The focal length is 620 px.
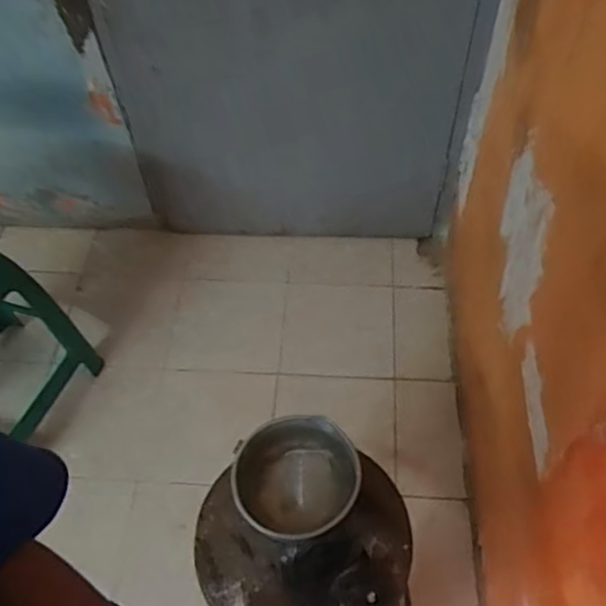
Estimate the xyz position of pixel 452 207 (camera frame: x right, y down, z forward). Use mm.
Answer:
(417, -265, 1730)

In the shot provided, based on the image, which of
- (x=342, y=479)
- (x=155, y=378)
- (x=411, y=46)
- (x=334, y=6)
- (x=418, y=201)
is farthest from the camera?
(x=418, y=201)

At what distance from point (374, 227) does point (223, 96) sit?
61.8cm

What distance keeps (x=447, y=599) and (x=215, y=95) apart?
1.22m

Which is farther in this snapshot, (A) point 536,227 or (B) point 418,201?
(B) point 418,201

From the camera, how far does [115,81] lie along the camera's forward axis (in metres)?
1.49

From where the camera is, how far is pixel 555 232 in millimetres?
916

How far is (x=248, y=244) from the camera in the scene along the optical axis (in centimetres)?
185.7

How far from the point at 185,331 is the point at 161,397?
0.22 meters

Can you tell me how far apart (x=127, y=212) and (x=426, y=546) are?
1233 millimetres

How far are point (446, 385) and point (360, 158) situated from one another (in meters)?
0.64

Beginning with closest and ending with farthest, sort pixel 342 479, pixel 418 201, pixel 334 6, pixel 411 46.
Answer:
pixel 342 479 → pixel 334 6 → pixel 411 46 → pixel 418 201

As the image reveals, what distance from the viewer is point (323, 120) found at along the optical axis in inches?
60.30

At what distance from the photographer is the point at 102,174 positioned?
1.73 metres

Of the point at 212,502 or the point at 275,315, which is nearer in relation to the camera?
the point at 212,502

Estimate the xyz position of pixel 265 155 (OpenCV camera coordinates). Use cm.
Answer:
(-9.9, -39.1, 164.7)

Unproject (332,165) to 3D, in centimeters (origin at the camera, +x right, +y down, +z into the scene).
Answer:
(8.0, -37.2, 167.8)

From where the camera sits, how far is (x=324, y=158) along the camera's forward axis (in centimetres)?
166.1

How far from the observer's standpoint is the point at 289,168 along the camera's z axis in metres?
1.69

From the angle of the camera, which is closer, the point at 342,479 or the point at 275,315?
the point at 342,479

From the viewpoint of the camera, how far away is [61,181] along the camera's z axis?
1756 mm

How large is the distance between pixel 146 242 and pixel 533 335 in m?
1.22

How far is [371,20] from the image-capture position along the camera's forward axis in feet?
3.96
